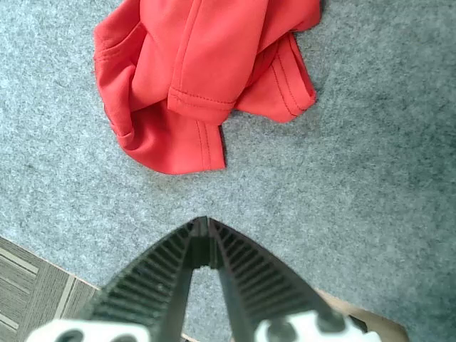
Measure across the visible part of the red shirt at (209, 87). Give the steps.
True size ≈ 15.2 cm
Edges: (97, 87), (313, 87)
Size in the image = 313 - 97 = 216 px
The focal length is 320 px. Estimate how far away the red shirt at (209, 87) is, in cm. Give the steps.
Depth = focal length * true size / size in the image = 320 * 15.2 / 216 = 22.5 cm
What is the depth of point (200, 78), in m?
0.211
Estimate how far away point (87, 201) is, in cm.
29.2
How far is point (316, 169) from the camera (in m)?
0.248
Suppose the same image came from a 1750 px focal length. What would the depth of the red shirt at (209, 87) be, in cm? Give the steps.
Depth = focal length * true size / size in the image = 1750 * 15.2 / 216 = 123.1 cm
